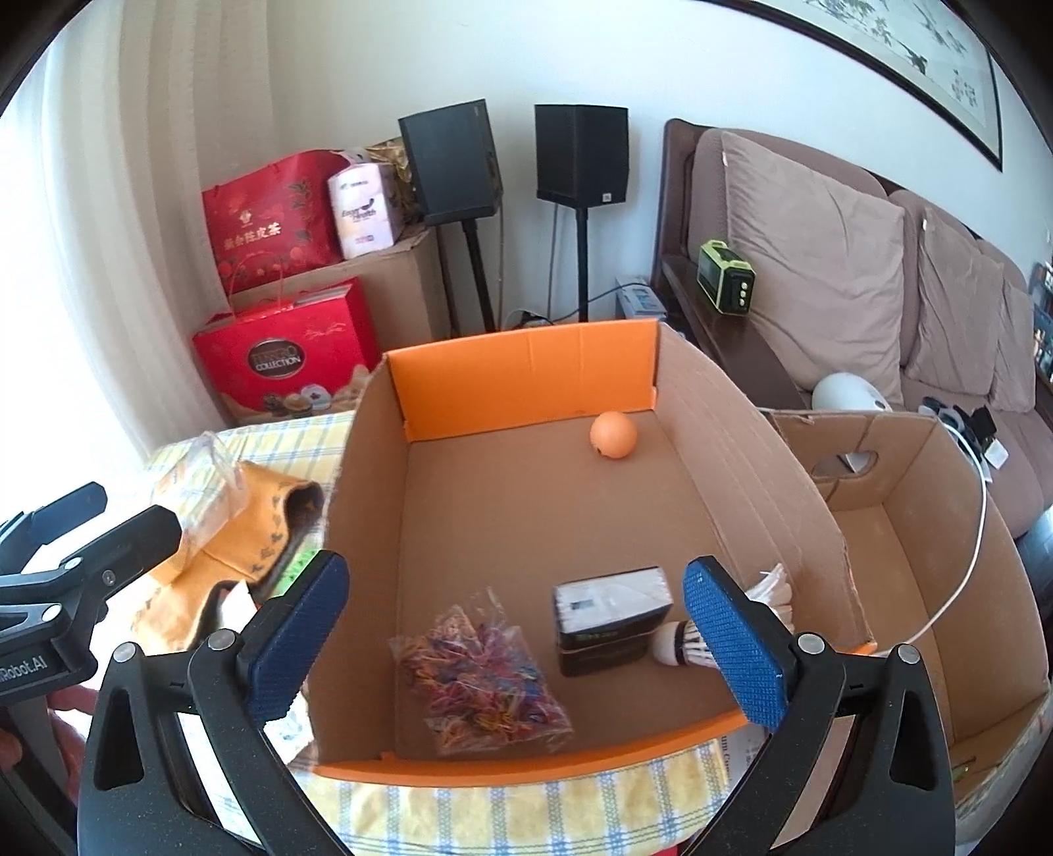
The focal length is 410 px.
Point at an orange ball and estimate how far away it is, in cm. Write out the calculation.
Pixel: (614, 436)
Edges: (589, 435), (638, 435)
Size in the image = 638 - 589 = 49 px
Physical size: about 4.0 cm
Depth = focal length * physical size / size in the image = 410 * 4.0 / 49 = 33.5 cm
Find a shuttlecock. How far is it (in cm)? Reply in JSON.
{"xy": [685, 642], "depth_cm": 18.4}
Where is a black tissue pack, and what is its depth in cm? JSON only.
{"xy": [613, 616], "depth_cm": 16.1}
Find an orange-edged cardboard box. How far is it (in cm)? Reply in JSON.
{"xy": [520, 382], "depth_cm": 34.3}
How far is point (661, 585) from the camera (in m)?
0.169
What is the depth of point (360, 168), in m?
0.526
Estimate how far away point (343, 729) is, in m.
0.134
